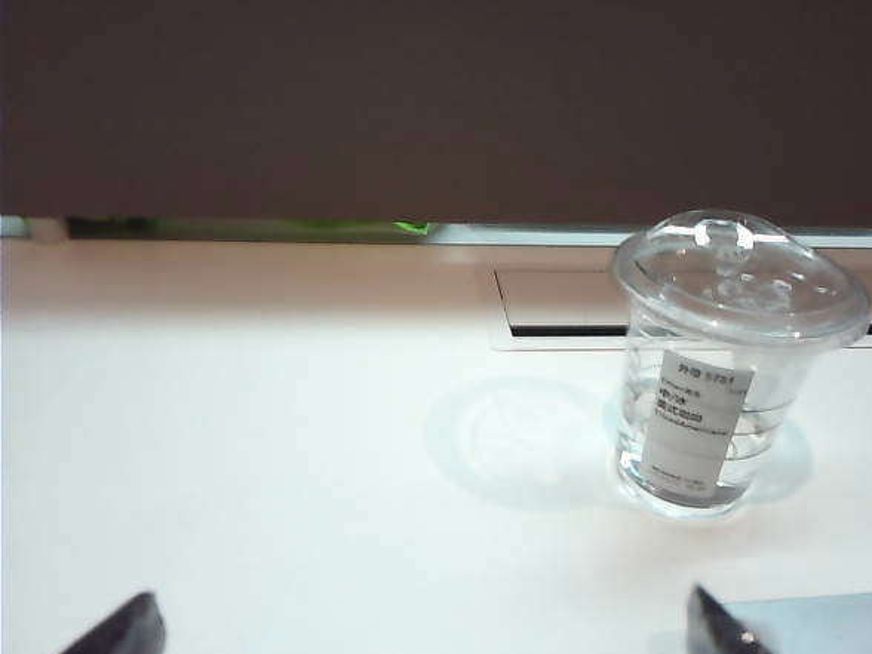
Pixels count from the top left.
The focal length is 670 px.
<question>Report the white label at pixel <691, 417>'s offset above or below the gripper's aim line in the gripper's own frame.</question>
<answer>70 millimeters down.</answer>
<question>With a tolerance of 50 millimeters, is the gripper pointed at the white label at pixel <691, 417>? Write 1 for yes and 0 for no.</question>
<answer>0</answer>
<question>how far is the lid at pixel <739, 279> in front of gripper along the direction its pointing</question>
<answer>168 millimeters.</answer>
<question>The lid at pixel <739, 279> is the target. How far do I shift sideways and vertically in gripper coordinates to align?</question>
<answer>101 millimeters right, 21 millimeters down.</answer>
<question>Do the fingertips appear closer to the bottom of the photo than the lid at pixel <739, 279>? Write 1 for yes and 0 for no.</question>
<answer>1.</answer>
